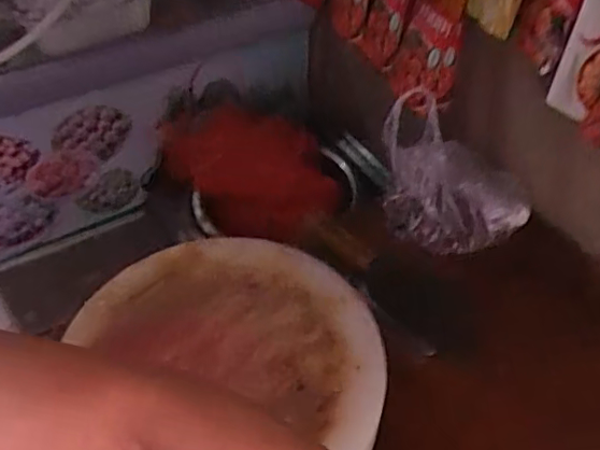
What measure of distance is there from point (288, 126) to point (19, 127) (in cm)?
56.6

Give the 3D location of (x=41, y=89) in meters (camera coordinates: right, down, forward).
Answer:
(-0.557, -0.291, 1.334)

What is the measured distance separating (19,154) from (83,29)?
0.30 metres

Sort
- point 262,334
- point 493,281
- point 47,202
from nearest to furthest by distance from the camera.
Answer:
1. point 262,334
2. point 493,281
3. point 47,202

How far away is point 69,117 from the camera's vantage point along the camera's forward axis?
53.16 inches

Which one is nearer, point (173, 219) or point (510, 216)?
point (510, 216)

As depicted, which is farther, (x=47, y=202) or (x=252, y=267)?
(x=47, y=202)

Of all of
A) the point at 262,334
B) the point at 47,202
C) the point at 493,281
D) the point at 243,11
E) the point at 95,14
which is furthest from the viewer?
the point at 243,11

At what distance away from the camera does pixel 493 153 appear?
0.97m

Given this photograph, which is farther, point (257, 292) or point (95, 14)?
point (95, 14)

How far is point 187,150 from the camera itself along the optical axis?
4.762 ft

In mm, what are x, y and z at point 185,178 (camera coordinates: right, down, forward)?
(-277, -113, 1497)

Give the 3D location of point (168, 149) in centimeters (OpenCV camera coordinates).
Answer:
(-31.5, -18.1, 148.1)

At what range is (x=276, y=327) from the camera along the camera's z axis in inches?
33.31

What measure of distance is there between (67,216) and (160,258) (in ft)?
2.28

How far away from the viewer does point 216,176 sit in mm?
1433

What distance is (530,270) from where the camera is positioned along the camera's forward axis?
3.207 ft

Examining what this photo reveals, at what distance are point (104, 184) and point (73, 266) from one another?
0.34 meters

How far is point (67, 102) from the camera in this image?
132.9 centimetres

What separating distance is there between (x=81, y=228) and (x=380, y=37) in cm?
83.9

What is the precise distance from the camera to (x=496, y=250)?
1.00 meters

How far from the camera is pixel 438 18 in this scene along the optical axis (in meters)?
1.06

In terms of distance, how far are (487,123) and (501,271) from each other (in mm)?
425
